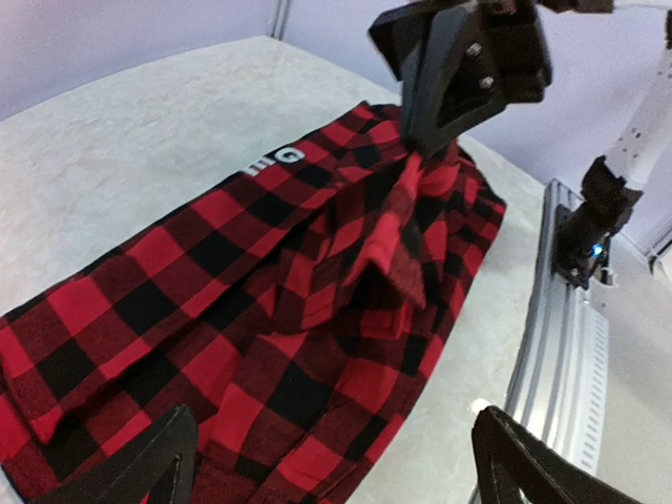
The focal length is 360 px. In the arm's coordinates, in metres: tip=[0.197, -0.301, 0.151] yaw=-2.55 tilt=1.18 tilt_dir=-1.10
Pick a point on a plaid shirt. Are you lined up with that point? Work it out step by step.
Plaid shirt: pixel (288, 307)
Going straight down, the gripper lands at: (273, 472)
Gap right in the picture ~ 0.002 m
Gap up in the picture ~ 0.130 m
Picture right, in the arm's axes = (cos(yaw), sin(yaw)) = (cos(-2.55), sin(-2.55)) = (-0.830, -0.558)
Picture up, in the arm's axes = (-sin(yaw), cos(yaw)) = (0.558, -0.830)
Move = gap right * picture right + gap up * picture up = 0.002 * (-0.830, -0.558) + 0.130 * (0.558, -0.830) = (0.071, -0.109) m
Goal = tip + move = (0.197, -0.301) + (0.071, -0.109) = (0.268, -0.410) m
Length of the move = sqrt(0.071**2 + (-0.109)**2) = 0.130 m
Lined up (within 0.02 m)? 0.130 >= 0.02, so no
